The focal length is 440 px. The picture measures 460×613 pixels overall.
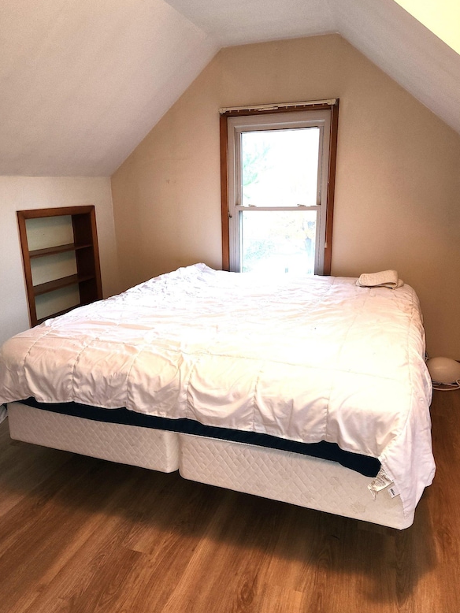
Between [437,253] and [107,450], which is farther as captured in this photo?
[437,253]

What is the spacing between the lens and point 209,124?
3.63 m

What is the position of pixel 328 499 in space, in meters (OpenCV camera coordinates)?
(0.37, 0.73, 1.65)

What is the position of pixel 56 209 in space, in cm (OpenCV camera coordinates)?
(-133, -74, 337)

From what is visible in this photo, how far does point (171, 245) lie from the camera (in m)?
3.98

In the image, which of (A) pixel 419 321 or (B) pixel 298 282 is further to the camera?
(B) pixel 298 282

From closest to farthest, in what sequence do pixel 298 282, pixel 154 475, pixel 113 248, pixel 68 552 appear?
pixel 68 552 < pixel 154 475 < pixel 298 282 < pixel 113 248

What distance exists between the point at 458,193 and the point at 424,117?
594 mm

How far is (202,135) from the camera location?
3.67 meters

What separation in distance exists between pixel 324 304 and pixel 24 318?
83.3 inches

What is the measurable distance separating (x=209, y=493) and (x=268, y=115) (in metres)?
2.79

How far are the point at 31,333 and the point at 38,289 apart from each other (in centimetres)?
130

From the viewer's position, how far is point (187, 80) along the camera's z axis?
3522 mm

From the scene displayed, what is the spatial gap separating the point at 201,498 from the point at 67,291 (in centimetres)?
239

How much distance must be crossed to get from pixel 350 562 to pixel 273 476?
1.41 ft

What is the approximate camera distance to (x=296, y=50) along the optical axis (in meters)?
3.29

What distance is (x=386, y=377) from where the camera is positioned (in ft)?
5.29

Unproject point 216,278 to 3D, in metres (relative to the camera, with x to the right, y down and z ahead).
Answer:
(-0.11, -0.22, 3.45)

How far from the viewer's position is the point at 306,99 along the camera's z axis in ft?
11.0

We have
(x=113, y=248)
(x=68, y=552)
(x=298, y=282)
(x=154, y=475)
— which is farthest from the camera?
(x=113, y=248)

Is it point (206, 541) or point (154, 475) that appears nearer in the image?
point (206, 541)

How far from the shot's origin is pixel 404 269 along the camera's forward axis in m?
3.38

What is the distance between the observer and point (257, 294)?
298cm
